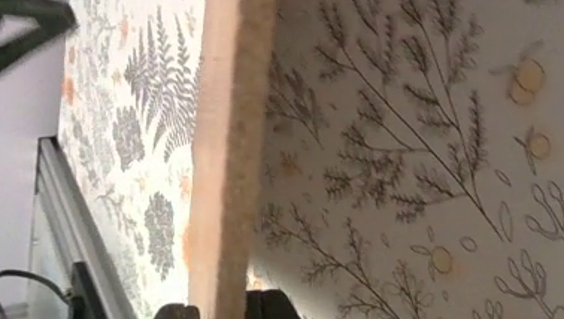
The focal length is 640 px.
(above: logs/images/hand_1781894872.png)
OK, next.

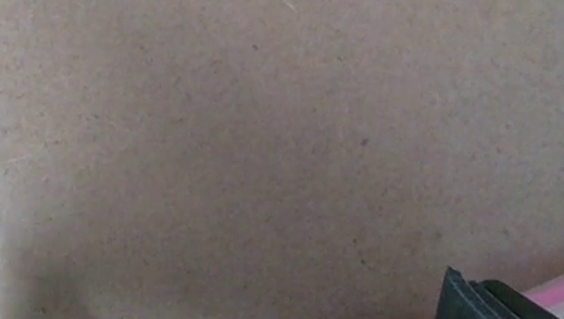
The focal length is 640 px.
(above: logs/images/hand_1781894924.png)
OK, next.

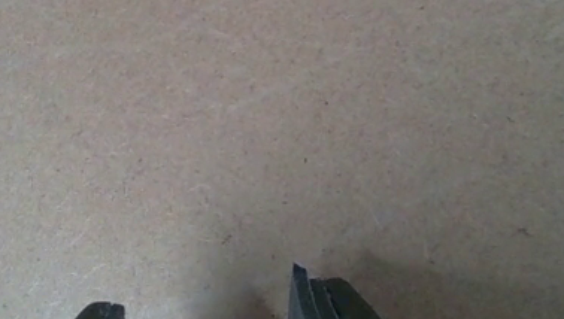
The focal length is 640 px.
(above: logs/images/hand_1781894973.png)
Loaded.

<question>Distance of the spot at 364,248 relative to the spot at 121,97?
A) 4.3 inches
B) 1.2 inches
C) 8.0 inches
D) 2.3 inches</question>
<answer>D)</answer>
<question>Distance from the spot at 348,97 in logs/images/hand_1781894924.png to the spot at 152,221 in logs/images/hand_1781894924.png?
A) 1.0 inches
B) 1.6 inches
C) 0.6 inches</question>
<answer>B)</answer>
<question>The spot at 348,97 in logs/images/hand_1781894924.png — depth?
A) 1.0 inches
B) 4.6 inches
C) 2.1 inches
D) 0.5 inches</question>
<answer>B)</answer>
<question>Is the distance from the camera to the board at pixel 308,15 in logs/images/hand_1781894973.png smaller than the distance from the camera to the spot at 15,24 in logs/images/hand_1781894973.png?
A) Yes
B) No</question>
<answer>A)</answer>
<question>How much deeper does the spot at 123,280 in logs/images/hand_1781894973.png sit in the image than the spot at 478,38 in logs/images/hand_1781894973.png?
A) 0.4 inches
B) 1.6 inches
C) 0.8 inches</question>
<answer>C)</answer>
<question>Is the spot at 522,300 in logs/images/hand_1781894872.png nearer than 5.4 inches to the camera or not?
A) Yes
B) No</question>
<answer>B)</answer>
